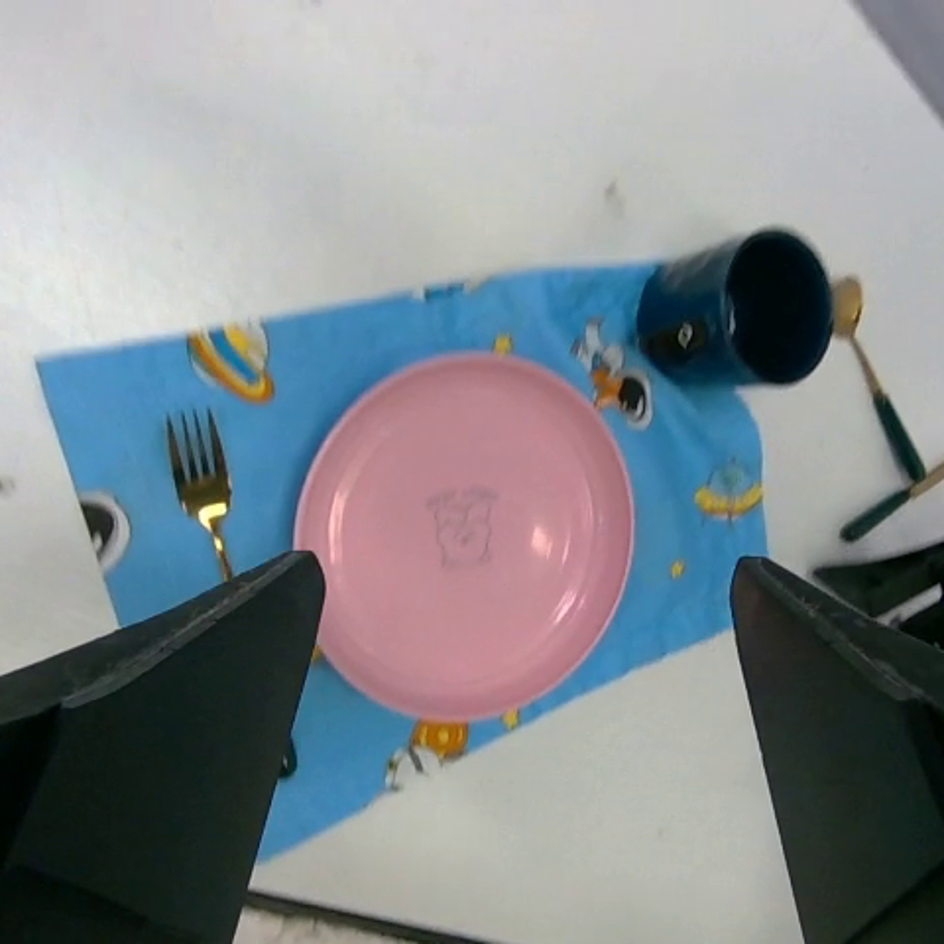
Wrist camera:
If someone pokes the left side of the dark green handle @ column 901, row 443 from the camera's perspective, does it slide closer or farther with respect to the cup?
Farther.
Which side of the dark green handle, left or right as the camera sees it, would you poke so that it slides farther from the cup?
Left.
